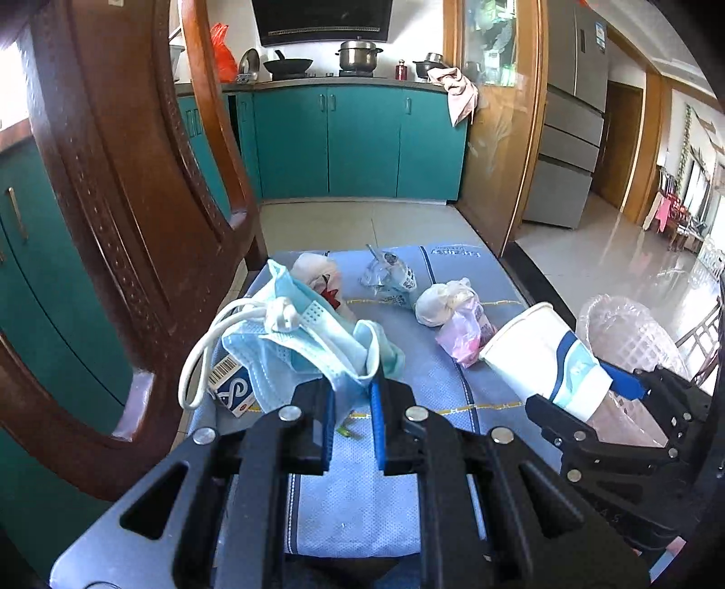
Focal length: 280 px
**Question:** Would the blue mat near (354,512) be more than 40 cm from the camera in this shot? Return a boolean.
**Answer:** false

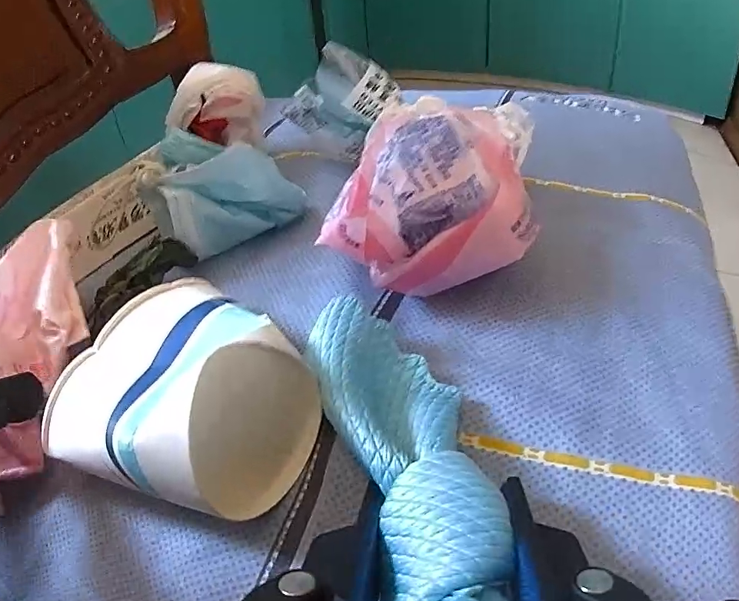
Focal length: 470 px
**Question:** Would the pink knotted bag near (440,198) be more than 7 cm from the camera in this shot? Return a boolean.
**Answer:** true

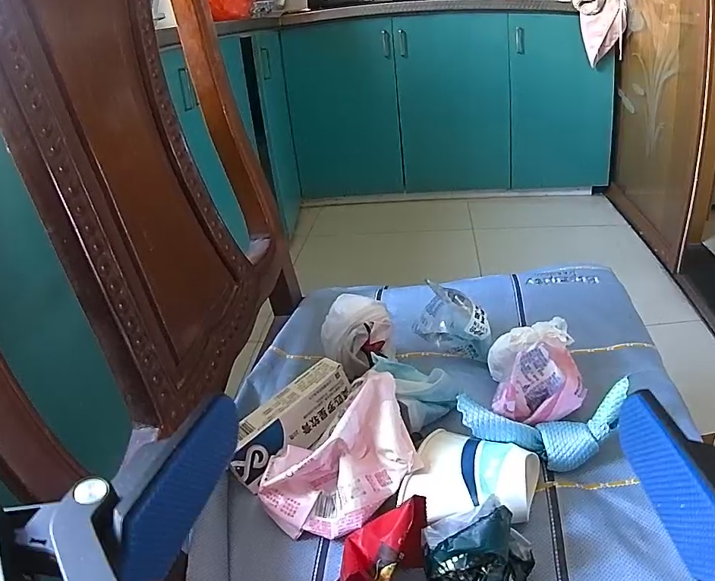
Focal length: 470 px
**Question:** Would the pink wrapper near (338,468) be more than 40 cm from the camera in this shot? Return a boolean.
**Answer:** false

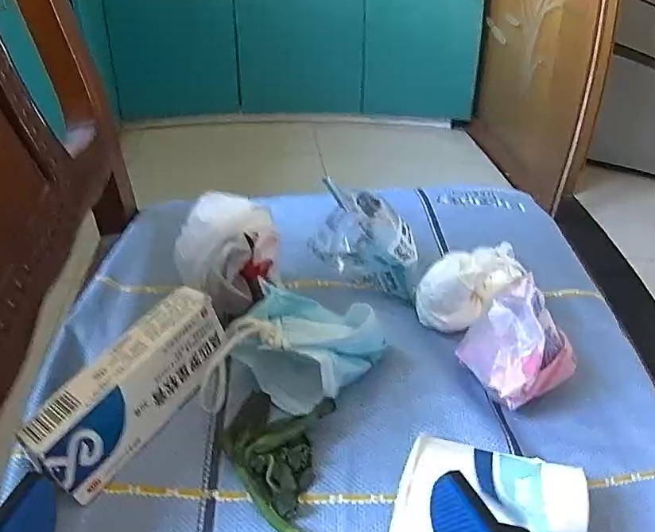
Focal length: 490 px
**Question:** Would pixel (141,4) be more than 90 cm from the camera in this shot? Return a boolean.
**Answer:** true

